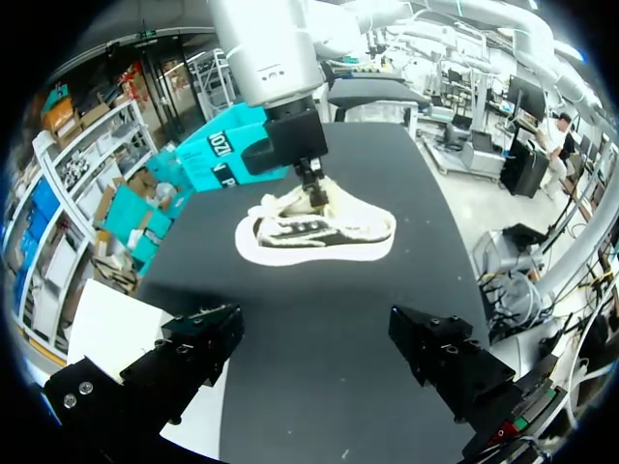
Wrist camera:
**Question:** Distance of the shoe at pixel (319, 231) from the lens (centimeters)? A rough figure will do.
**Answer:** ~27 centimeters

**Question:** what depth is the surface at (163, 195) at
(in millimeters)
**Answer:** ~1603 millimeters

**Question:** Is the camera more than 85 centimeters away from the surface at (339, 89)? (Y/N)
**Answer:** Y

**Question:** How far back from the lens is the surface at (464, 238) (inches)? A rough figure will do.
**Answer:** ~44 inches

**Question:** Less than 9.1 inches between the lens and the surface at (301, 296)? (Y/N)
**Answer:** N

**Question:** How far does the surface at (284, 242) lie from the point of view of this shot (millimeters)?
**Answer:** ~289 millimeters

